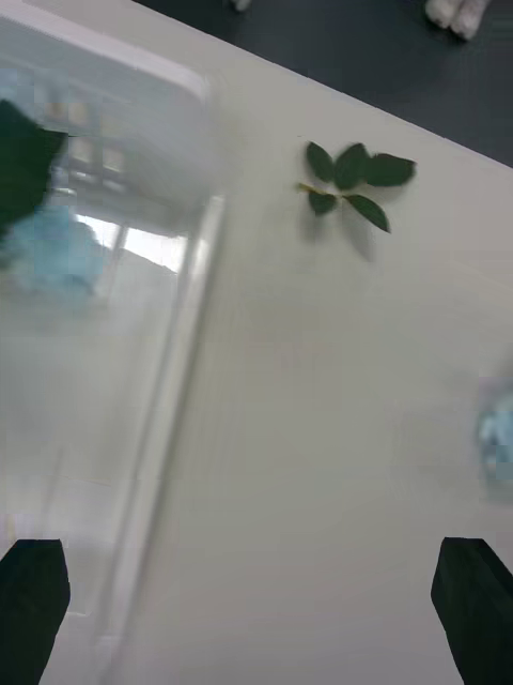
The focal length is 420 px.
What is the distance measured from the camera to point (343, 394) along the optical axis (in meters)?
0.370

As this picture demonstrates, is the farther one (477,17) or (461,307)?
(477,17)

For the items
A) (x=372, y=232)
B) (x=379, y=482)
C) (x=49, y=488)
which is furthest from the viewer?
(x=372, y=232)

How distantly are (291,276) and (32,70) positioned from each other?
0.233m

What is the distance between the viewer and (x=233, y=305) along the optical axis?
356 millimetres

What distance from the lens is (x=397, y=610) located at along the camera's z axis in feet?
1.148

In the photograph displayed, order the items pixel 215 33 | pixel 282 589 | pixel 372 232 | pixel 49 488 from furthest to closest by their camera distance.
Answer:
1. pixel 215 33
2. pixel 372 232
3. pixel 282 589
4. pixel 49 488

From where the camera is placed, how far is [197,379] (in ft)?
1.109

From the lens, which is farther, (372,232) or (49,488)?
(372,232)

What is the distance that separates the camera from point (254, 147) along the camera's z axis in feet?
1.268

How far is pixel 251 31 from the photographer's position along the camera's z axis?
4.172 ft

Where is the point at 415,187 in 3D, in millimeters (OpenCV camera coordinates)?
(166, -160, 429)

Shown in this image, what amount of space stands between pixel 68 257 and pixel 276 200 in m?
0.186

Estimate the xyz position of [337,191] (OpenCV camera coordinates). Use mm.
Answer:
(80, -145, 400)

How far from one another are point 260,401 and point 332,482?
0.092 meters

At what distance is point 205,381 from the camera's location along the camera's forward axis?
34.0 cm

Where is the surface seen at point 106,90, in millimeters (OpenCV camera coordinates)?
(-91, -155, 255)

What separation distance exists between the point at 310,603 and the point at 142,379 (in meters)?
0.223

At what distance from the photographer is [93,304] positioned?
320mm

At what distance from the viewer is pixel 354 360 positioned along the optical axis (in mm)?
378

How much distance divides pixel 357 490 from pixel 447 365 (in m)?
0.150

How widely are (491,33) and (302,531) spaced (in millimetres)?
1961
